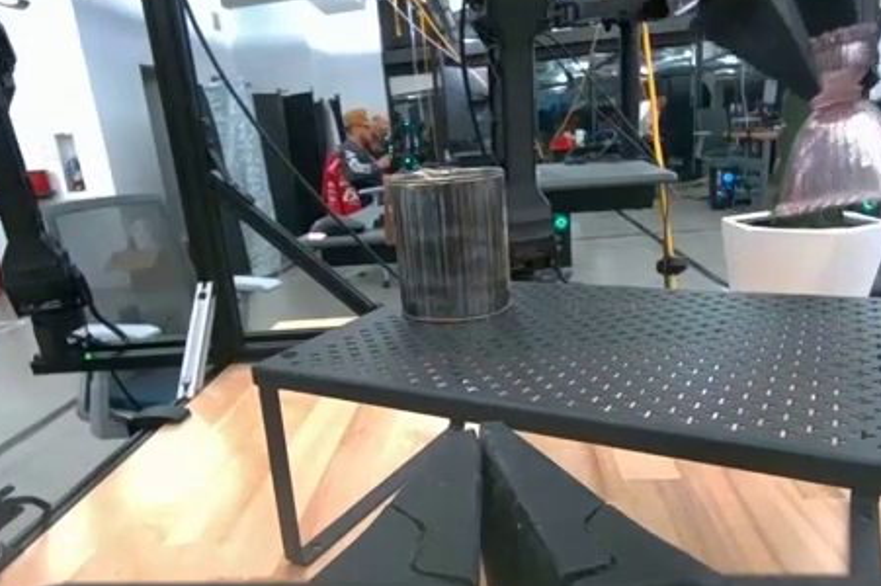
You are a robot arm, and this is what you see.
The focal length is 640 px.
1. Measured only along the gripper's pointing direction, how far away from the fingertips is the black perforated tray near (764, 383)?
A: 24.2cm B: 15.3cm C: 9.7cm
B
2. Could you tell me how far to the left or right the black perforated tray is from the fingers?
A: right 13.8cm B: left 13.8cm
A
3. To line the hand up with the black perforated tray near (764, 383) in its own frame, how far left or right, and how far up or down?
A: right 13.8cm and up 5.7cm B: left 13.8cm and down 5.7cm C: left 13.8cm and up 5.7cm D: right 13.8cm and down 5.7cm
D
